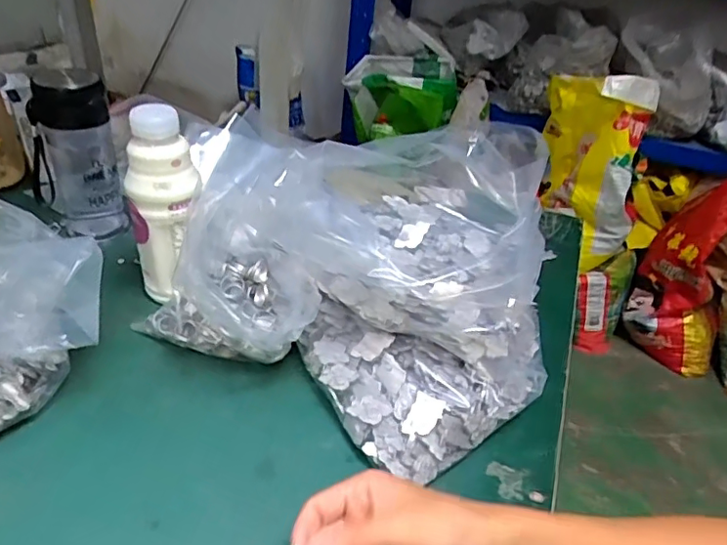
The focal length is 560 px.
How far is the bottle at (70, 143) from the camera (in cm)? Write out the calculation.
Endpoints: (64, 67), (94, 238)
Real size ≈ 19.2 cm
Apparent size = √((94 − 64)² + (238 − 67)²) = 174 px
Depth = focal length × real size ÷ apparent size = 560 × 19.2 ÷ 174 = 61.8 cm
